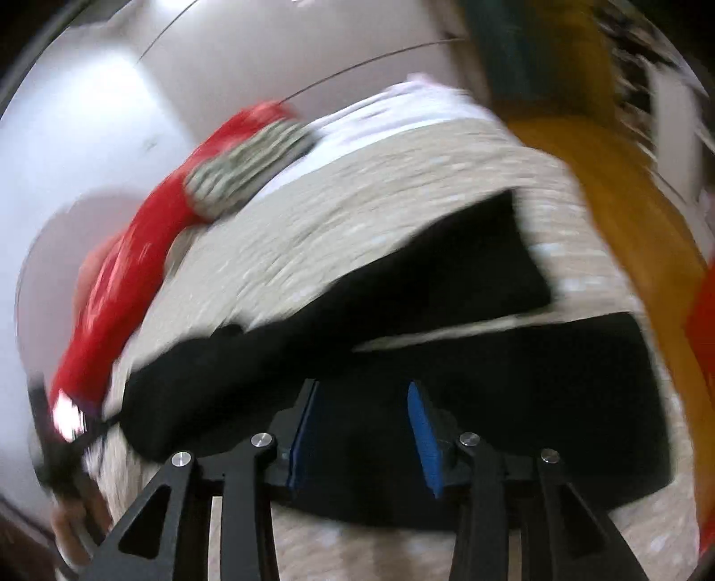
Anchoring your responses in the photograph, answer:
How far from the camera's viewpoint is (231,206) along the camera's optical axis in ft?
2.03

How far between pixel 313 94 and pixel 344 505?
2.21 m

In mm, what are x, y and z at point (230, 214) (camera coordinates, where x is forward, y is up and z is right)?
(636, 270, -338)

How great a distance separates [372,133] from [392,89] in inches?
23.79

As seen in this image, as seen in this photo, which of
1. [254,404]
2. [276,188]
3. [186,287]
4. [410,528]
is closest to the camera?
[410,528]

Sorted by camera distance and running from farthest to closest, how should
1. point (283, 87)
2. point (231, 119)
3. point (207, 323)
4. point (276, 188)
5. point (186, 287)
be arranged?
point (283, 87) > point (231, 119) > point (276, 188) > point (186, 287) > point (207, 323)

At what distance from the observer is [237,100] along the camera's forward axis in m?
1.50

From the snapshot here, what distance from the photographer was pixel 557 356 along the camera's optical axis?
0.12 m

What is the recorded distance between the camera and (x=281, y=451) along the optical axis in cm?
7.5

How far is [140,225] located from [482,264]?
85.6 centimetres

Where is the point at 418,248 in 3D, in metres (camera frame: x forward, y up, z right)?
(0.184, 0.048, 0.041)

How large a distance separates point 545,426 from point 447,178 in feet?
0.90

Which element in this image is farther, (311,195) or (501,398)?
(311,195)

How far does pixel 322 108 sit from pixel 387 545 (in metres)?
2.23

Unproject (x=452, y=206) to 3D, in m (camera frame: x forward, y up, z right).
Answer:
(0.242, 0.108, 0.090)

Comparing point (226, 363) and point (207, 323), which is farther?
point (207, 323)

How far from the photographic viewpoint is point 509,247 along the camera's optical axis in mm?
178

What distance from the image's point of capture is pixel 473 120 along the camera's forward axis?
375 millimetres

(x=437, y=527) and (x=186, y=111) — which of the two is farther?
(x=186, y=111)

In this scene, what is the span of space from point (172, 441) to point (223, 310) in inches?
7.17

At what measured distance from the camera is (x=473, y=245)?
187 mm

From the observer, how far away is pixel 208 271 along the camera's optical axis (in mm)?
444

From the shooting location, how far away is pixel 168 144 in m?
1.55
